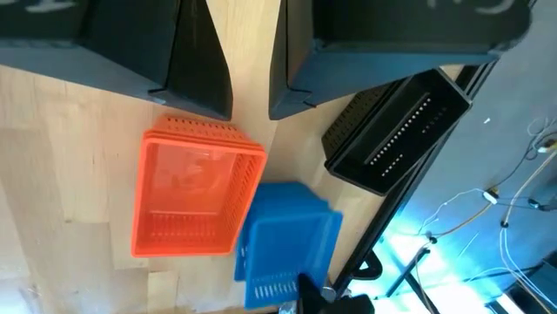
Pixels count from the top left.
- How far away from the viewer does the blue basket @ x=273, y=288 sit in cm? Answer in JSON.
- {"result_cm": 41.5}
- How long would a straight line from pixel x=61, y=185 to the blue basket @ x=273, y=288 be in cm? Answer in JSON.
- {"result_cm": 30.6}
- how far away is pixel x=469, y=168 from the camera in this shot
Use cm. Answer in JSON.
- {"result_cm": 201.1}
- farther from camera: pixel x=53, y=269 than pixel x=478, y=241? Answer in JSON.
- {"result": false}
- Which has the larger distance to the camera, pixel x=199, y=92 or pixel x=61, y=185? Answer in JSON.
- {"result": "pixel x=61, y=185"}
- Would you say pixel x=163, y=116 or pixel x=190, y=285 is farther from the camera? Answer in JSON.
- {"result": "pixel x=190, y=285"}
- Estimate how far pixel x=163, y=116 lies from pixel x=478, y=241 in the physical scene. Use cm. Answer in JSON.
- {"result_cm": 340.1}
